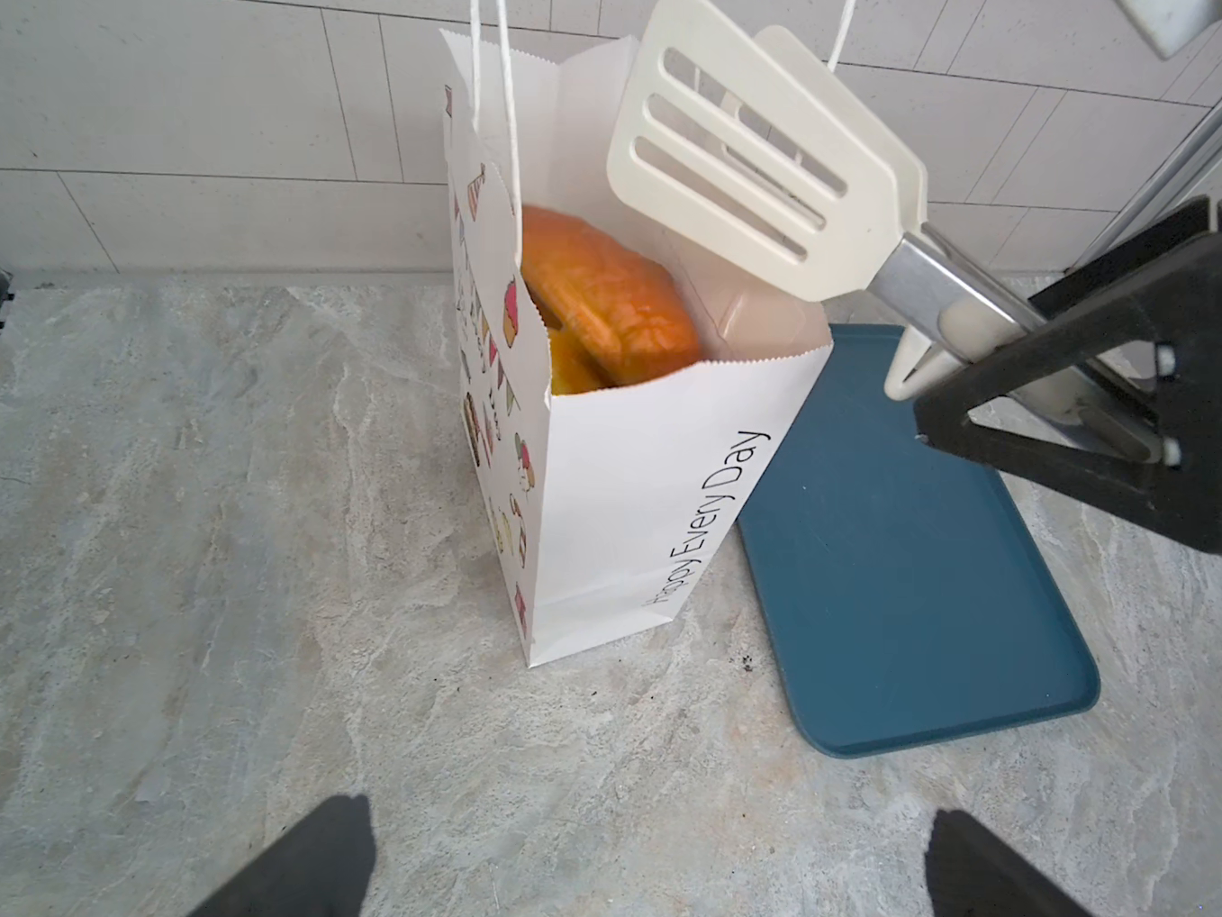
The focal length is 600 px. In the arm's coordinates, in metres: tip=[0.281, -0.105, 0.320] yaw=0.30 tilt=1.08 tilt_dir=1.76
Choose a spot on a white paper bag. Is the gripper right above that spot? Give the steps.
White paper bag: at (619, 476)
Spot straight below the gripper: (540, 903)
Offset right in the image ≈ 0.009 m
Offset up in the image ≈ 0.129 m
Image right, in the arm's axes = (cos(yaw), sin(yaw)) = (cos(0.30), sin(0.30)) = (0.955, 0.296)
Image up, in the arm's axes = (-sin(yaw), cos(yaw)) = (-0.296, 0.955)
Move = offset right × image right + offset up × image up = 0.009 × (0.955, 0.296) + 0.129 × (-0.296, 0.955) = (-0.030, 0.126) m
Goal = tip + move = (0.281, -0.105) + (-0.030, 0.126) = (0.251, 0.021) m
Distance to move = √((-0.030)² + 0.126²) = 0.130 m
Lined up (within 0.02 m)? 0.130 ≥ 0.02, so no
